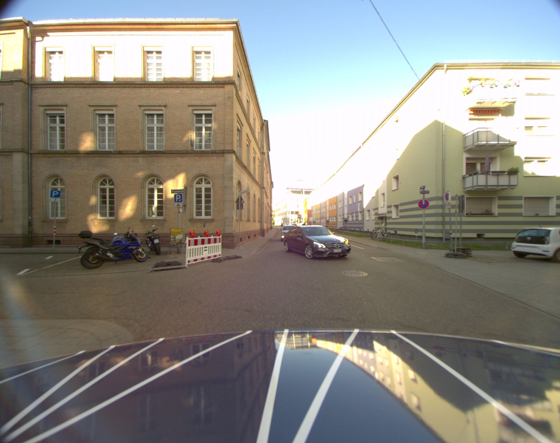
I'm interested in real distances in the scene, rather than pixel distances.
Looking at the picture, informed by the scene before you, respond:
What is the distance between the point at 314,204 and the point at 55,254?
6126 centimetres

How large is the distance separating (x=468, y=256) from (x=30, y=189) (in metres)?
24.7

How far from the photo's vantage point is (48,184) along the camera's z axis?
1343cm

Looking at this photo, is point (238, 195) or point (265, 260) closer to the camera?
point (265, 260)

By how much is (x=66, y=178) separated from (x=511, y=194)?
94.6 ft

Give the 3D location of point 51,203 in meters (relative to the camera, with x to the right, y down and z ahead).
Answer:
(-12.40, -0.94, 11.78)

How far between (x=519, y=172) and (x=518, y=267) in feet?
35.1

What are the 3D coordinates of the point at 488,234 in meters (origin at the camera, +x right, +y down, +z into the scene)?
(14.30, 0.90, 13.71)

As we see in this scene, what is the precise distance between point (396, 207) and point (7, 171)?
93.4 ft

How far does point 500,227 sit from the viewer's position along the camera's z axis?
13.7 metres

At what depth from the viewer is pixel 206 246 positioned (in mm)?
8432

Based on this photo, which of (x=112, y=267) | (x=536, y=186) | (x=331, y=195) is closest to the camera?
(x=112, y=267)

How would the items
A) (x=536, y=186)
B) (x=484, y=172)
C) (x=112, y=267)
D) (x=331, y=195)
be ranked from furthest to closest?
(x=331, y=195)
(x=536, y=186)
(x=484, y=172)
(x=112, y=267)

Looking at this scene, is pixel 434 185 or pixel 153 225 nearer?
pixel 153 225

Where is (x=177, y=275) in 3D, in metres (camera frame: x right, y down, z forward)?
(-3.34, 1.79, 6.91)

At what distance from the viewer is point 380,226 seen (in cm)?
2305

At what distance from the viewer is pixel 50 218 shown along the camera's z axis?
13.5 m

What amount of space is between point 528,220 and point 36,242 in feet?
105

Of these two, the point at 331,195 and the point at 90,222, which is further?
the point at 331,195

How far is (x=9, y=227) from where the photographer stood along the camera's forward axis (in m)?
13.0

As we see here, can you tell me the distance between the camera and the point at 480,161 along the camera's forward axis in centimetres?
1407

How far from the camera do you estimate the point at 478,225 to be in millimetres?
13752

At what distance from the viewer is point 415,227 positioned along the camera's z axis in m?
16.2
